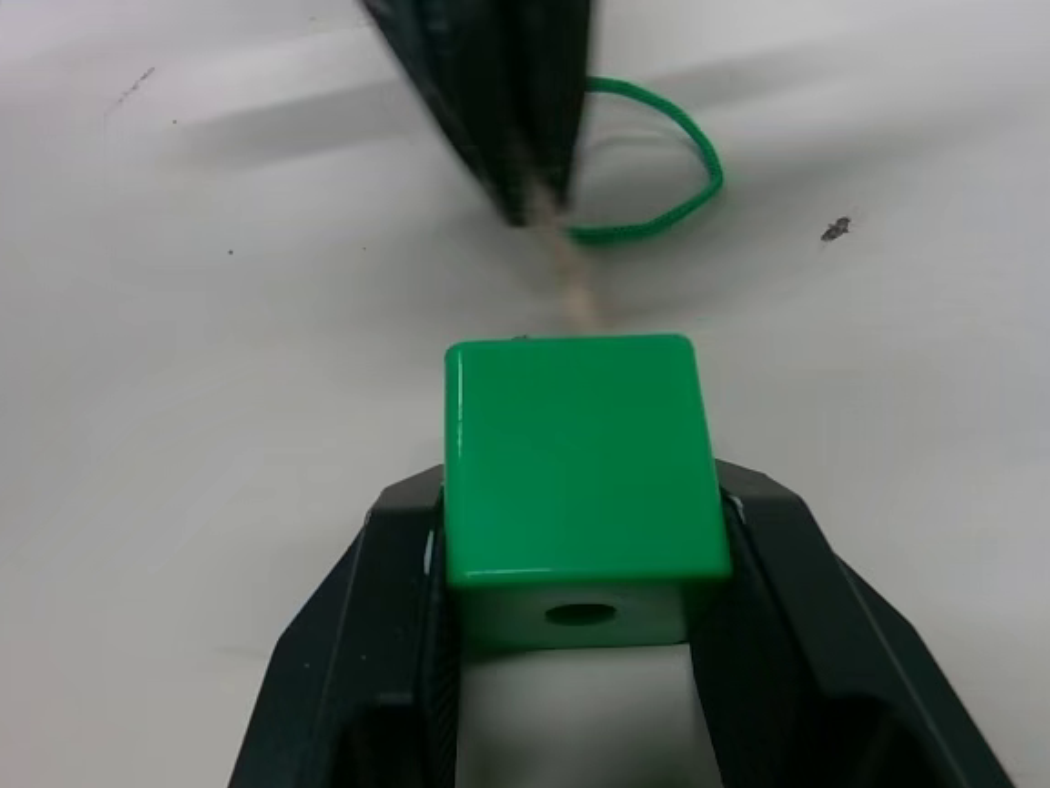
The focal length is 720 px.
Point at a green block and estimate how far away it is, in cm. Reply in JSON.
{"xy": [583, 477], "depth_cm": 6.8}
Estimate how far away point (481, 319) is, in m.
0.115
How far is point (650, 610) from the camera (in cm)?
7.4
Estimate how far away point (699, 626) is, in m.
0.080
